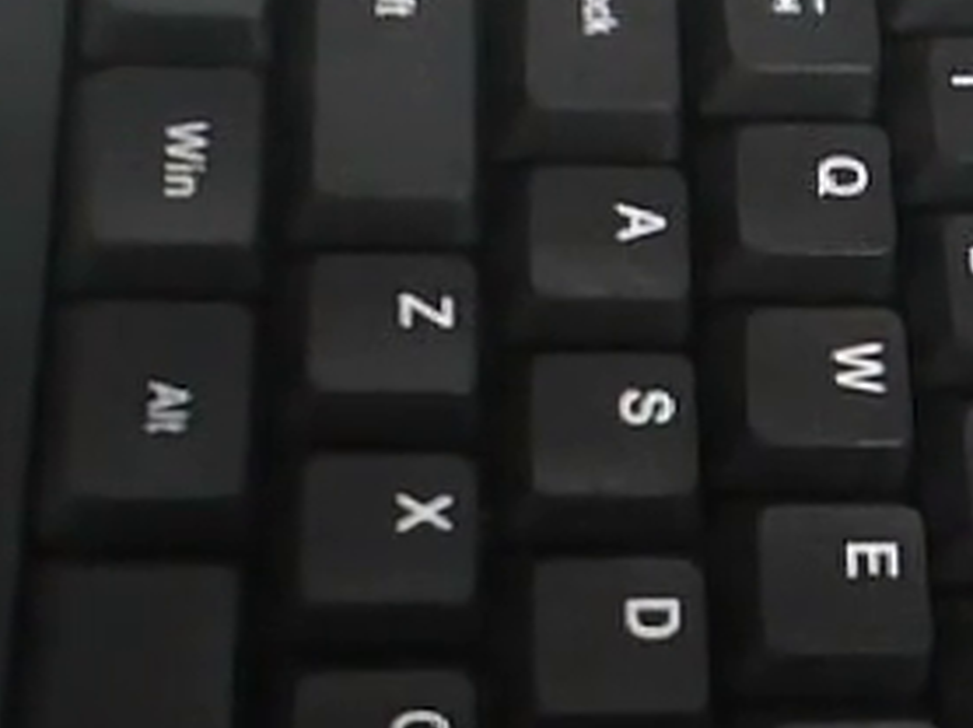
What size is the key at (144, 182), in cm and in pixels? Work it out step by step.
Actual span: about 1.6 cm
Edge pixels: (71, 182), (260, 182)
Apparent span = 260 - 71 = 189 px
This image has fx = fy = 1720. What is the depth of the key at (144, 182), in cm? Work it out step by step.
Depth = focal length * actual span / apparent span = 1720 * 1.6 / 189 = 14.6 cm
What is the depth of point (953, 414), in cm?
15.0
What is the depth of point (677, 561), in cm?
14.4
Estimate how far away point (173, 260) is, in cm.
14.9
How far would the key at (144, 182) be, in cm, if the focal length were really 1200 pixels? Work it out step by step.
Depth = focal length * actual span / apparent span = 1200 * 1.6 / 189 = 10.2 cm
